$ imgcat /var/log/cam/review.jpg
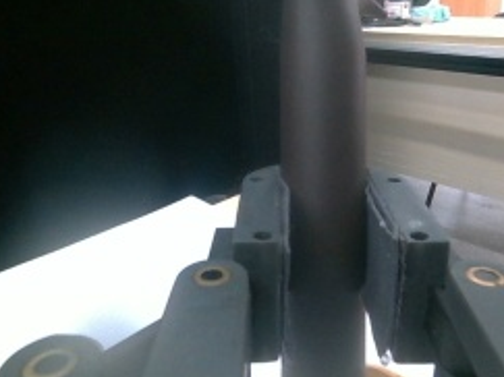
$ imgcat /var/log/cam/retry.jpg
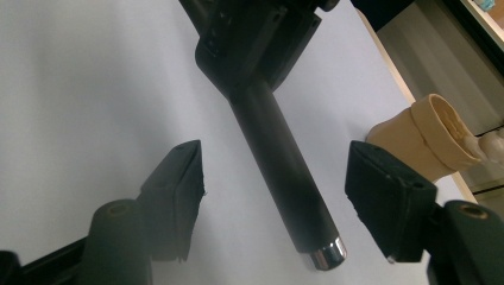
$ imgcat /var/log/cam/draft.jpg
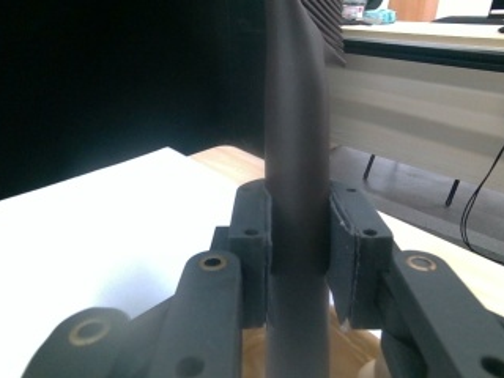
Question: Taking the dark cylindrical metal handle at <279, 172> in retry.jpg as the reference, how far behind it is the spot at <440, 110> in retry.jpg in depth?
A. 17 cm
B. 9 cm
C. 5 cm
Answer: A

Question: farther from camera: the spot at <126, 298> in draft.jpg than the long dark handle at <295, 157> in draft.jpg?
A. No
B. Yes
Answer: B

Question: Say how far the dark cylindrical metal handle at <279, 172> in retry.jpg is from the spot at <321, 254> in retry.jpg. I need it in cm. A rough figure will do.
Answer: 4 cm

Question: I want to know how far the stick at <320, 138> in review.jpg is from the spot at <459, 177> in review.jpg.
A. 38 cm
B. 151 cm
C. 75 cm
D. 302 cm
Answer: B

